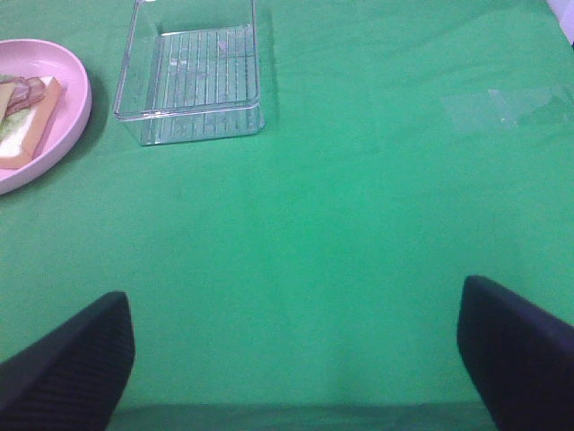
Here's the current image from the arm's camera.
the green cloth at x=291, y=260 vs the bread slice at x=19, y=145 gripper proximity ... The green cloth.
